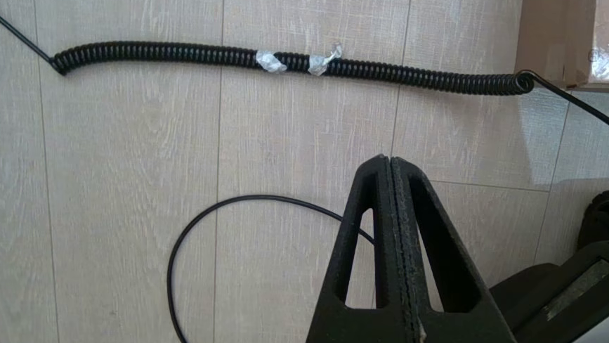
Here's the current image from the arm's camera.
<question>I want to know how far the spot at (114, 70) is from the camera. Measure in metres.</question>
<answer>0.561 m</answer>
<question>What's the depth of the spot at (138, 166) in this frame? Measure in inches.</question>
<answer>23.2 in</answer>
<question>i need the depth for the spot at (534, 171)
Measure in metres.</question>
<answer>0.529 m</answer>
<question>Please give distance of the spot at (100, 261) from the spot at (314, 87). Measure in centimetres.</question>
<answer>37.0 cm</answer>
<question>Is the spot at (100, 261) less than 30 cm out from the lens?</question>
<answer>no</answer>
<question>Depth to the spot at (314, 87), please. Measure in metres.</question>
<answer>0.536 m</answer>
